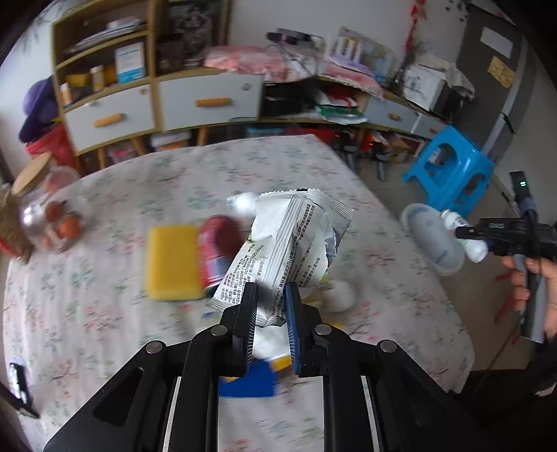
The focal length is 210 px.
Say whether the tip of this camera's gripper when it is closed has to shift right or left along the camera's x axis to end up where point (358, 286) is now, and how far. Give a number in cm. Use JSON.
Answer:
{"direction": "right", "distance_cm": 11.2}

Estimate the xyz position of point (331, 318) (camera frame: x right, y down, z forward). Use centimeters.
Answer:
(6.8, 9.6, 22.5)

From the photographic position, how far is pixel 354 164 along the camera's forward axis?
0.955 meters

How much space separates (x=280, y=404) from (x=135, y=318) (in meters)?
0.176

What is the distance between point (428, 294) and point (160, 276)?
1.197 ft

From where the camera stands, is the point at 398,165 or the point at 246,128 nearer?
the point at 246,128

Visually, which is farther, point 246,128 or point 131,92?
point 246,128

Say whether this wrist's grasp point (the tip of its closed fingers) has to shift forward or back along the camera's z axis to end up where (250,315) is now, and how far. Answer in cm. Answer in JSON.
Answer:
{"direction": "back", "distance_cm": 4.7}

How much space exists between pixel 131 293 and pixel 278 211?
0.196 metres

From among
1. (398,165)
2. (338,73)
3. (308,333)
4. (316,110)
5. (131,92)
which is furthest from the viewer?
(398,165)

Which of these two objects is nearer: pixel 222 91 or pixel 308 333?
pixel 308 333

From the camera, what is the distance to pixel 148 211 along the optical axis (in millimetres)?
273

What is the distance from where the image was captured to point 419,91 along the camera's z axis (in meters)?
0.875

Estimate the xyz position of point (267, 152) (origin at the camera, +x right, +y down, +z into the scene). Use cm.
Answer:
(-0.9, -16.0, 39.9)

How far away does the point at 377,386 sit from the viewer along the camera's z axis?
0.049 metres

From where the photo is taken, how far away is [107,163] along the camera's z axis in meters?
0.683

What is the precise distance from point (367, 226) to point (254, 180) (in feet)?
0.656

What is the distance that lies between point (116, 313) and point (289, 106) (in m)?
0.874

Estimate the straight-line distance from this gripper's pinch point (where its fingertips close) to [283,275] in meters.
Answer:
0.021

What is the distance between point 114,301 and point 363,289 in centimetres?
30.9

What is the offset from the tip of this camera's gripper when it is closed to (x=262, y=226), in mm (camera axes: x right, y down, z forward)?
(-6, -40, 11)

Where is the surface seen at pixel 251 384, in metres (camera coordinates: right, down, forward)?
(-0.019, 0.137, 0.159)

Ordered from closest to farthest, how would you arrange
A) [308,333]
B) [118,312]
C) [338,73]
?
1. [308,333]
2. [118,312]
3. [338,73]

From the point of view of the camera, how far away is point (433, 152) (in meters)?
0.836

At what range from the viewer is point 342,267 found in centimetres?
26.9

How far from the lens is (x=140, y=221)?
0.260m

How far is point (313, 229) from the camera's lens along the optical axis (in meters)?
0.133
